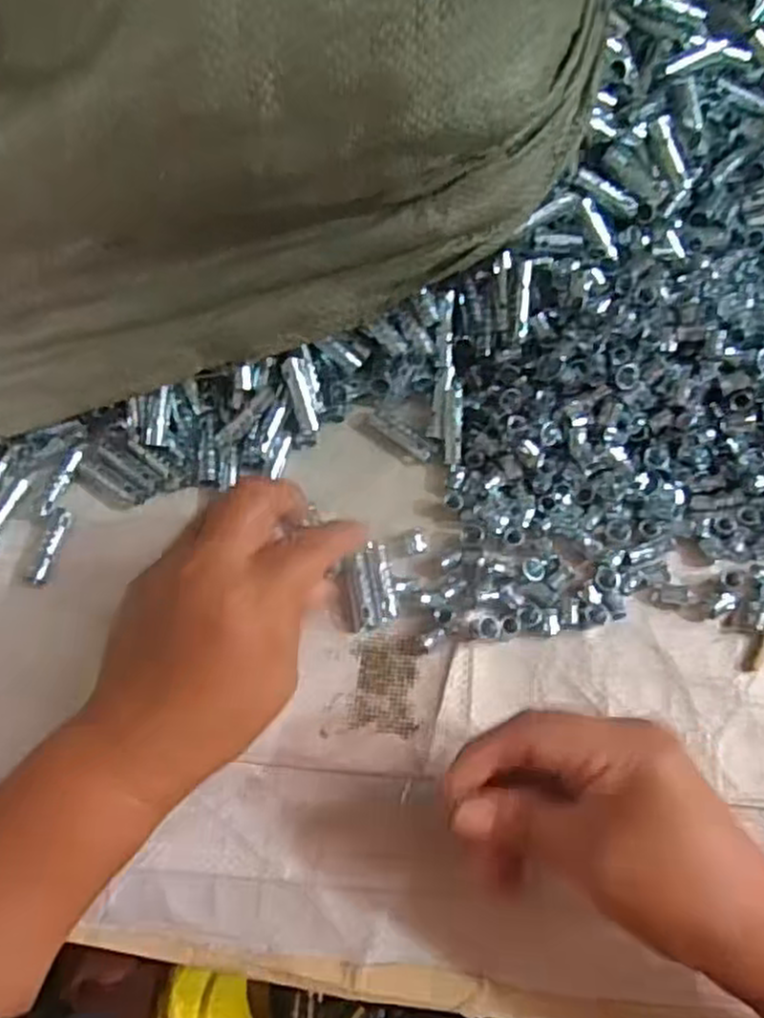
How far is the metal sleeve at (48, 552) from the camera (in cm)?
38.0
